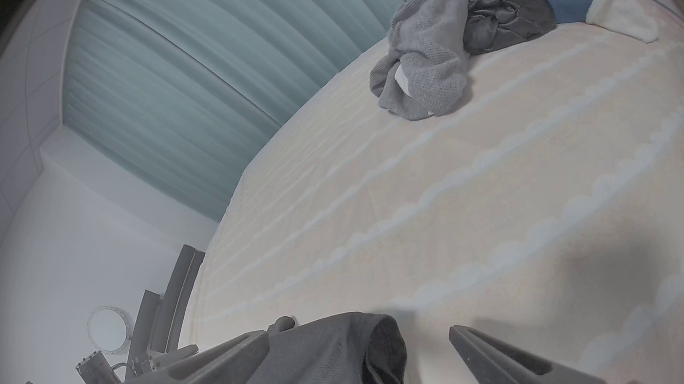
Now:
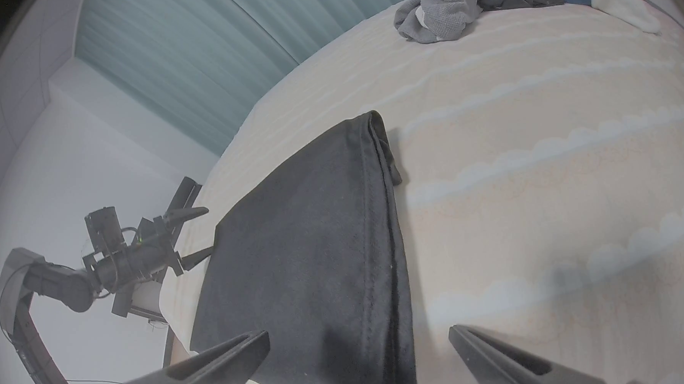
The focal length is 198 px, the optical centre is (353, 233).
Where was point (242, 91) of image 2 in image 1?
[229, 157]
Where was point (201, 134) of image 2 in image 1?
[195, 201]
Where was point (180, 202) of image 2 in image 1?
[180, 275]
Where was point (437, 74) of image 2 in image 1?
[445, 188]
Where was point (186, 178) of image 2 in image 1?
[185, 246]
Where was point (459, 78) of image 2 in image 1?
[478, 202]
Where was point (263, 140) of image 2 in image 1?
[252, 236]
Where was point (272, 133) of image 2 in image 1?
[259, 232]
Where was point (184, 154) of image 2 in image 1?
[181, 222]
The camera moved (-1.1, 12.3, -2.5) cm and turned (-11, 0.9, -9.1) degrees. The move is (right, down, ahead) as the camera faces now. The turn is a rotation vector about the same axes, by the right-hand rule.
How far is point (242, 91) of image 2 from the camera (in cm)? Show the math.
Same point in image 1: (229, 157)
Lens distortion: too large to triangulate
Depth ≈ 138.3 cm
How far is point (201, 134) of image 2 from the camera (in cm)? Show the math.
Same point in image 1: (195, 201)
Lens distortion: too large to triangulate
Depth ≈ 177.6 cm
